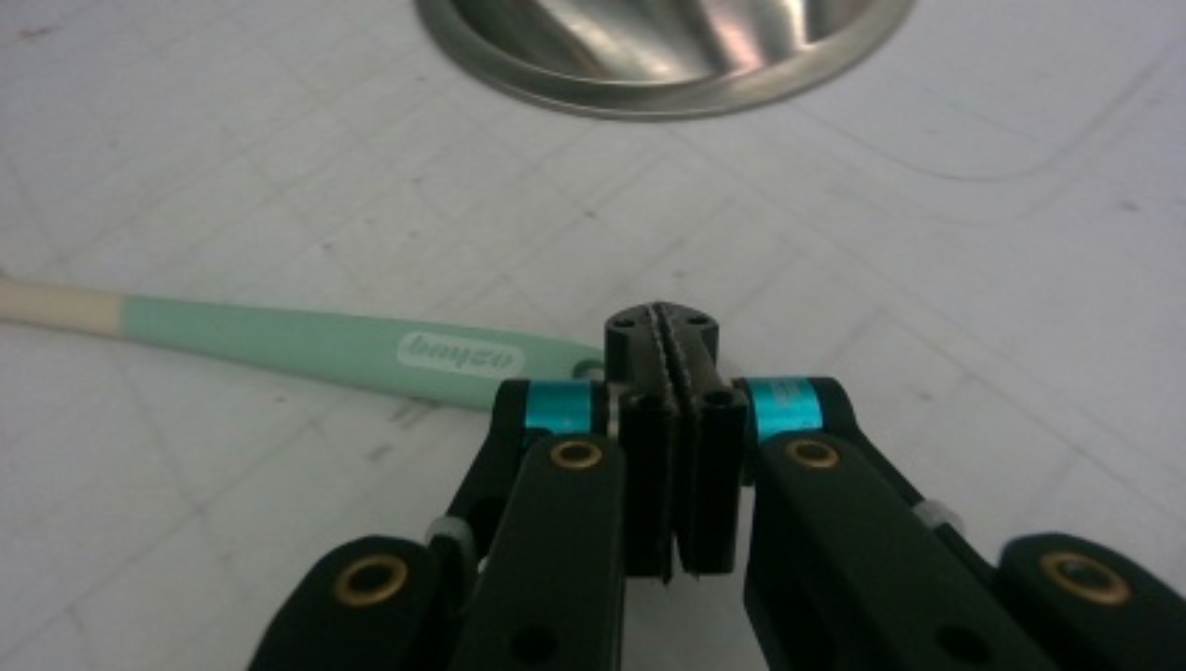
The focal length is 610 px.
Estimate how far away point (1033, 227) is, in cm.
12.4
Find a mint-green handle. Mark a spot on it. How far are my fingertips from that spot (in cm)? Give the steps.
Where the fingertips would meet: at (640, 370), depth ≈ 11.2 cm
Mint-green handle: at (437, 362), depth ≈ 11.4 cm
Ahead = object depth - fingertip depth = 11.4 - 11.2 = 0.2 cm
Right of the fingertips ≈ -3.8 cm
Down from the fingertips ≈ -0.1 cm
Straight-line distance = √(ahead² + right² + down²) = √(0.2² + (-3.8)² + (-0.1)²) = 3.8 cm
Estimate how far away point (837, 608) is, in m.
0.048
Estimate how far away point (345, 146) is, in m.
0.151
